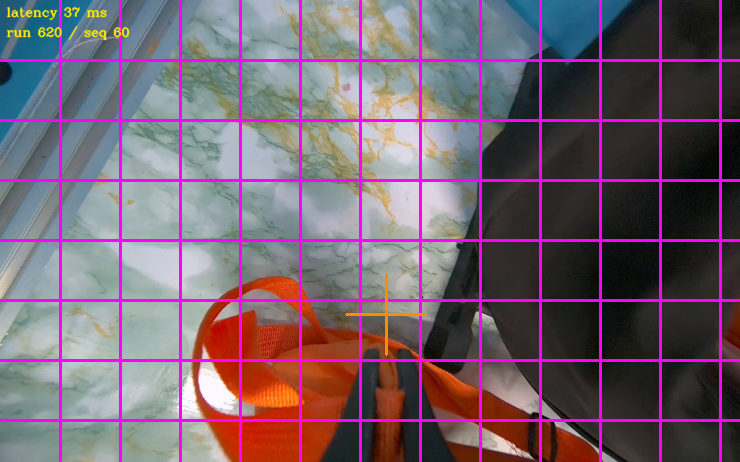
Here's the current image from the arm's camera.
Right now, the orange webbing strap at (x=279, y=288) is 12.5cm from the gripper tips.
